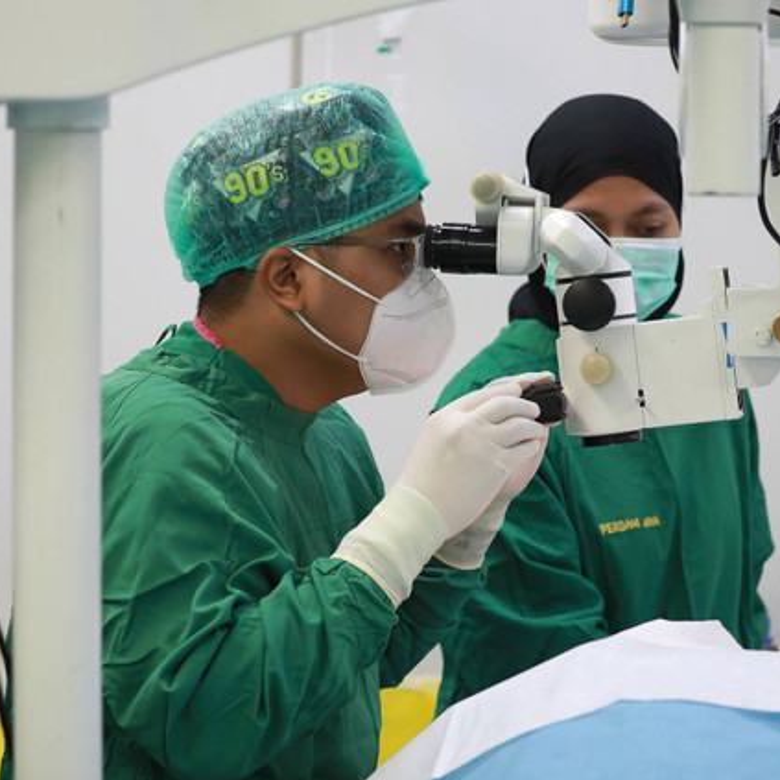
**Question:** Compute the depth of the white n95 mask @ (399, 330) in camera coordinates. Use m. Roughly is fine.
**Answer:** 1.9 m

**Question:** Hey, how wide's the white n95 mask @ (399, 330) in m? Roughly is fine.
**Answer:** 0.1 m

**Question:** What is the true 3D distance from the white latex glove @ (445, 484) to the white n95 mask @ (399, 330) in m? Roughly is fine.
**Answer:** 0.2 m

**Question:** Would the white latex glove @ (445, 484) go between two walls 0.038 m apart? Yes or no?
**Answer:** no

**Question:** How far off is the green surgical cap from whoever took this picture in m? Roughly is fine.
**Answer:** 1.9 m

